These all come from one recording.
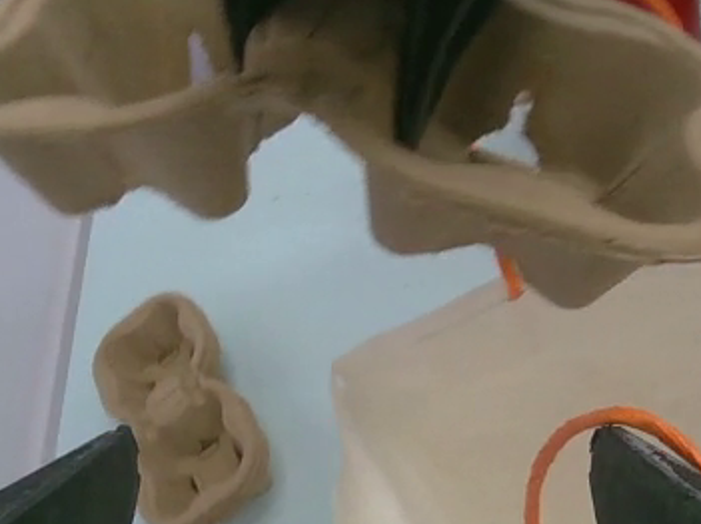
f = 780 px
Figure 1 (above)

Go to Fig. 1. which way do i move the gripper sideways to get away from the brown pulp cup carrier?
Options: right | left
right
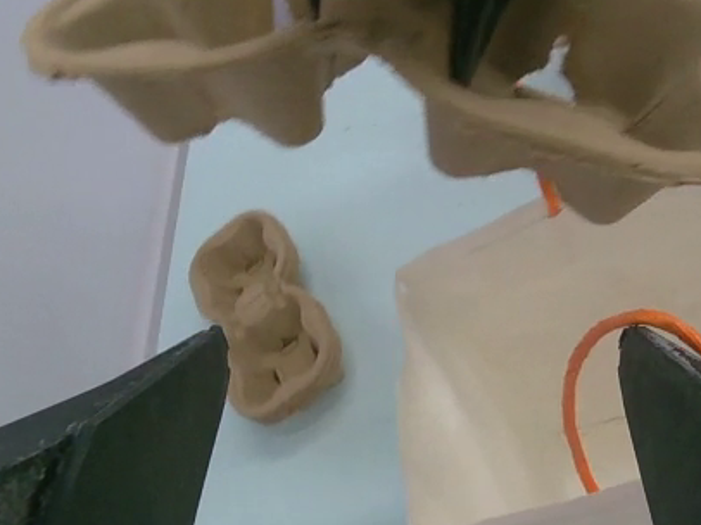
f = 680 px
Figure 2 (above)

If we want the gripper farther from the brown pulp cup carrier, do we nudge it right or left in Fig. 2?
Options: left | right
right
